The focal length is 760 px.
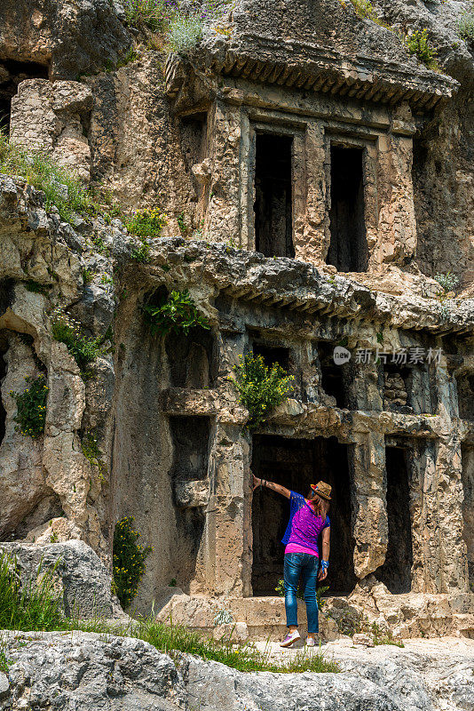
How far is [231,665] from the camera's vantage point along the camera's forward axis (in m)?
6.26

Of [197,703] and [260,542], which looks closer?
[197,703]

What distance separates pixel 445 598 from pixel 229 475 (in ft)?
11.9

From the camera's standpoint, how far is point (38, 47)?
37.4 feet

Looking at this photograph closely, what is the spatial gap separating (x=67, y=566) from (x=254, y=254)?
5092mm

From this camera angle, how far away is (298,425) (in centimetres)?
1053

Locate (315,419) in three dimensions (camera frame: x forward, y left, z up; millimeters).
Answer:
(10578, -1095, -885)

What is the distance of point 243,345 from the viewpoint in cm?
1024

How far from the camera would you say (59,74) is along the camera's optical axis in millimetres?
11375

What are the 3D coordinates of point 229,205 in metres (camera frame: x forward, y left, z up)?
(11.14, 0.11, 2.20)

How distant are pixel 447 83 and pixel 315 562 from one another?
26.3 ft

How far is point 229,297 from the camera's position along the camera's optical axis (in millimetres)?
10258

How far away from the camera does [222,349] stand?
1013 cm

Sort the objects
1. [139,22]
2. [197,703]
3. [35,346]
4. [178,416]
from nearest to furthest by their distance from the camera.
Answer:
[197,703] → [35,346] → [178,416] → [139,22]

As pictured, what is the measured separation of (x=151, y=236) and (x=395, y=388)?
433cm

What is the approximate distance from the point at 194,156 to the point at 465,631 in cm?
808

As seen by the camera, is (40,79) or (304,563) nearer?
(304,563)

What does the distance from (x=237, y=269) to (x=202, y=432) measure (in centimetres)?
224

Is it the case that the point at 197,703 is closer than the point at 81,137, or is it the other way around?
the point at 197,703

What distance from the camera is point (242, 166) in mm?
11383

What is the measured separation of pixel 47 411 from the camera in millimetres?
8070

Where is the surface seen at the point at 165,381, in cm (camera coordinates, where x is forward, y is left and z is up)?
(1030, 97, -36)

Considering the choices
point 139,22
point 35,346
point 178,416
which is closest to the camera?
point 35,346
